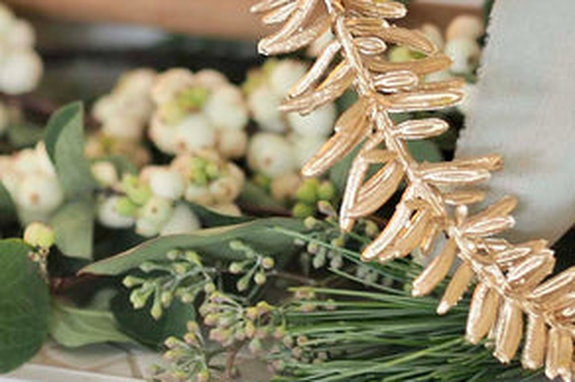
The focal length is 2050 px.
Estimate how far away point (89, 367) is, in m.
0.821
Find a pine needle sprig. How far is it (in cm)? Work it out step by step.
Location: (375, 345)
Edge pixels: (264, 329), (536, 373)
Apparent size = sqrt((536 - 264)^2 + (373 - 329)^2) = 276 px
Actual size ≈ 10.6 cm
Depth = focal length * actual size / apparent size = 2050 * 10.6 / 276 = 78.7 cm
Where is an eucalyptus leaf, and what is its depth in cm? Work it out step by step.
Location: (207, 245)
Edge pixels: (85, 266), (302, 229)
Apparent size = sqrt((302 - 85)^2 + (266 - 229)^2) = 220 px
Actual size ≈ 8.8 cm
Depth = focal length * actual size / apparent size = 2050 * 8.8 / 220 = 82.0 cm
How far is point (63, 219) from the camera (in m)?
0.873
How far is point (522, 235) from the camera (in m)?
0.737
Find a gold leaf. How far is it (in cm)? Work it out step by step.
Location: (481, 312)
Edge pixels: (473, 341), (489, 286)
Apparent size = sqrt((489 - 473)^2 + (341 - 286)^2) = 57 px
Actual size ≈ 2.0 cm
Depth = focal length * actual size / apparent size = 2050 * 2.0 / 57 = 71.9 cm
